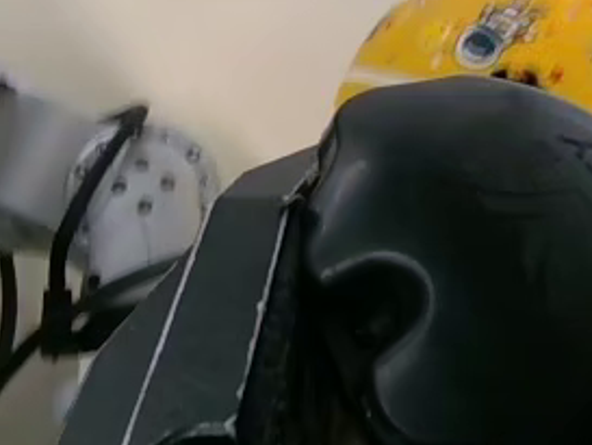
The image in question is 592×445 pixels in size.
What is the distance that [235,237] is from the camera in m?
0.07

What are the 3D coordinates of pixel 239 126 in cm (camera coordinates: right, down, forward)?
(-2.8, -5.0, 44.5)

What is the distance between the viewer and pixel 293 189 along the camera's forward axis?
0.259 feet

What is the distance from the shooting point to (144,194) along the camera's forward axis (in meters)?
0.32

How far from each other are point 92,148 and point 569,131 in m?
0.27

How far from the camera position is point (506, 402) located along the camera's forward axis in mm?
68

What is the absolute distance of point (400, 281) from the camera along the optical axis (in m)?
0.07

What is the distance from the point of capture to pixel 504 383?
0.223ft

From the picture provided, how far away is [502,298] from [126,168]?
266 millimetres

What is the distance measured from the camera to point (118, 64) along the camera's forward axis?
0.47m

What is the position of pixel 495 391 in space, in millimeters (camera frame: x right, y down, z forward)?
(16, 13, 68)

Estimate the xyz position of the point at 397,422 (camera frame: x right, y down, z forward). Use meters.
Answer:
(0.008, 0.015, 0.068)

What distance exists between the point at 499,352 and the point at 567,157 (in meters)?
0.02

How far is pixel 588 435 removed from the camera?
0.222 ft

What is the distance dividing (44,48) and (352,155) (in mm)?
422

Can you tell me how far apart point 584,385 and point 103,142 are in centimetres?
27.8

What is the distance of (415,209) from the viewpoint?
0.07 m

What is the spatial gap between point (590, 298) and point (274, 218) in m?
0.03
